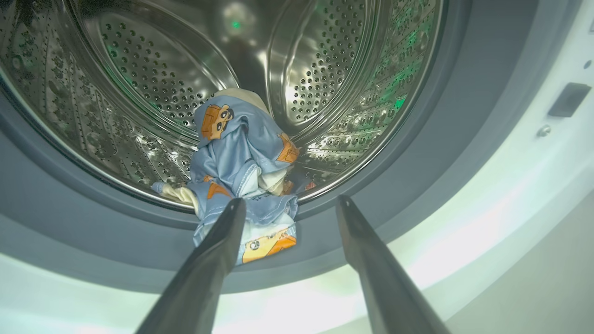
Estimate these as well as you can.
The grey seal seen at (x=69, y=223) is how far from the camera?
14.9 centimeters
Distance of the clothes seen at (x=241, y=157) from the lens?
23.9 centimeters
ok so point (x=466, y=190) and point (x=145, y=219), which one is further away from the camera in this shot
Point (x=145, y=219)
In this picture, how far from the camera is point (x=254, y=280)?
17.6 centimeters
What is the Euclidean distance between the clothes seen at (x=241, y=157) and the grey seal seen at (x=69, y=223)?
14.0 centimeters
